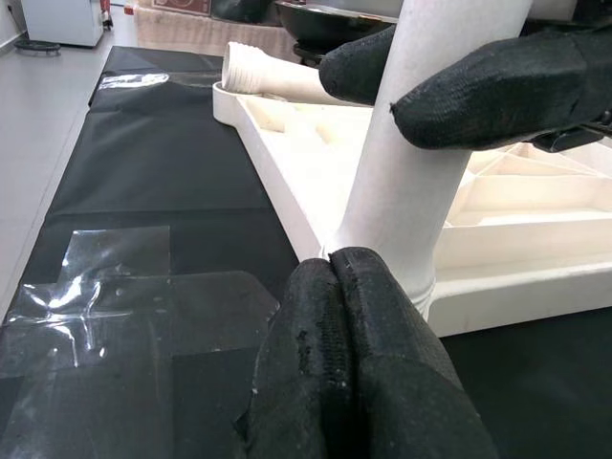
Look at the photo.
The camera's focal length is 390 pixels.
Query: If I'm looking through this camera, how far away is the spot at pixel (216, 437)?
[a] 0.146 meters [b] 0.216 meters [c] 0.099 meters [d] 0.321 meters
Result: [a]
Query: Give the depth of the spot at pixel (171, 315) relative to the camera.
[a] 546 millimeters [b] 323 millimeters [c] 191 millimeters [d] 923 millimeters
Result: [c]
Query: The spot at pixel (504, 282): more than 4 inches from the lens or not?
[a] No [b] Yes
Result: [b]
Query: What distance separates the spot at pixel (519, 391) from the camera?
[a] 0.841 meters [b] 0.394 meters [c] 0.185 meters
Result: [c]
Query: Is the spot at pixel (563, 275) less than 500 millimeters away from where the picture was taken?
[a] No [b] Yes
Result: [b]
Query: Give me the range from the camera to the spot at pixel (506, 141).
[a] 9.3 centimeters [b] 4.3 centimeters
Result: [a]
